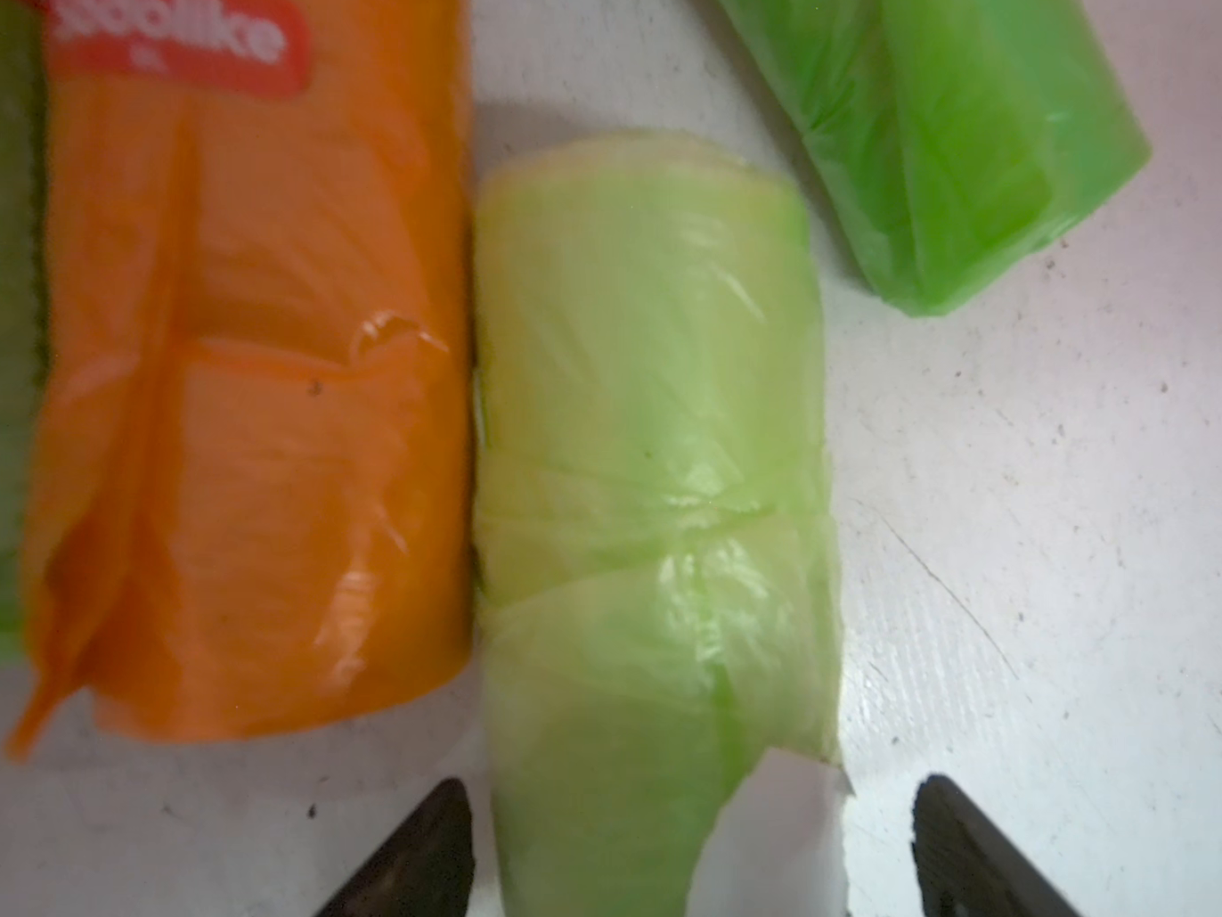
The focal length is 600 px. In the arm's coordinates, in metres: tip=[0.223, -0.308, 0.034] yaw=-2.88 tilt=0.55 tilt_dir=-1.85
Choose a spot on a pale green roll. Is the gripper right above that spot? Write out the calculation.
Pale green roll: at (642, 507)
Where the gripper would land: (686, 816)
Error right in the image ≈ -0.013 m
Error up in the image ≈ 0.047 m
Image right, in the arm's axes = (cos(yaw), sin(yaw)) = (cos(-2.88), sin(-2.88)) = (-0.966, -0.259)
Image up, in the arm's axes = (-sin(yaw), cos(yaw)) = (0.259, -0.966)
Move = error right × image right + error up × image up = -0.013 × (-0.966, -0.259) + 0.047 × (0.259, -0.966) = (0.025, -0.042) m
Goal = tip + move = (0.223, -0.308) + (0.025, -0.042) = (0.248, -0.350) m
Length of the move = √(0.025² + (-0.042)²) = 0.049 m
Lined up (within 0.02 m)? 0.049 ≥ 0.02, so no
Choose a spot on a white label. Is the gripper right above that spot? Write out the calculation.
White label: at (763, 871)
Where the gripper would land: (686, 816)
Error right in the image ≈ 0.002 m
Error up in the image ≈ 0.006 m (measured parallel to the ground, though from here the point appears below the landing spot)
Image right, in the arm's axes = (cos(yaw), sin(yaw)) = (cos(-2.88), sin(-2.88)) = (-0.966, -0.259)
Image up, in the arm's axes = (-sin(yaw), cos(yaw)) = (0.259, -0.966)
Move = error right × image right + error up × image up = 0.002 × (-0.966, -0.259) + 0.006 × (0.259, -0.966) = (0.000, -0.006) m
Goal = tip + move = (0.223, -0.308) + (0.000, -0.006) = (0.223, -0.314) m
Length of the move = √(0.000² + (-0.006)²) = 0.006 m
Lined up (within 0.02 m)? 0.006 < 0.02, so yes
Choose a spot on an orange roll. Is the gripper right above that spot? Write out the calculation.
Orange roll: at (243, 417)
Where the gripper would land: (686, 816)
Error right in the image ≈ -0.053 m
Error up in the image ≈ 0.056 m
Image right, in the arm's axes = (cos(yaw), sin(yaw)) = (cos(-2.88), sin(-2.88)) = (-0.966, -0.259)
Image up, in the arm's axes = (-sin(yaw), cos(yaw)) = (0.259, -0.966)
Move = error right × image right + error up × image up = -0.053 × (-0.966, -0.259) + 0.056 × (0.259, -0.966) = (0.066, -0.040) m
Goal = tip + move = (0.223, -0.308) + (0.066, -0.040) = (0.289, -0.348) m
Length of the move = √(0.066² + (-0.040)²) = 0.077 m
Lined up (within 0.02 m)? 0.077 ≥ 0.02, so no
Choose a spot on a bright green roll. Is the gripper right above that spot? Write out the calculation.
Bright green roll: at (965, 121)
Where the gripper would land: (686, 816)
Error right in the image ≈ 0.034 m
Error up in the image ≈ 0.097 m
Image right, in the arm's axes = (cos(yaw), sin(yaw)) = (cos(-2.88), sin(-2.88)) = (-0.966, -0.259)
Image up, in the arm's axes = (-sin(yaw), cos(yaw)) = (0.259, -0.966)
Move = error right × image right + error up × image up = 0.034 × (-0.966, -0.259) + 0.097 × (0.259, -0.966) = (-0.008, -0.103) m
Goal = tip + move = (0.223, -0.308) + (-0.008, -0.103) = (0.215, -0.411) m
Length of the move = √((-0.008)² + (-0.103)²) = 0.103 m
Lined up (within 0.02 m)? 0.103 ≥ 0.02, so no
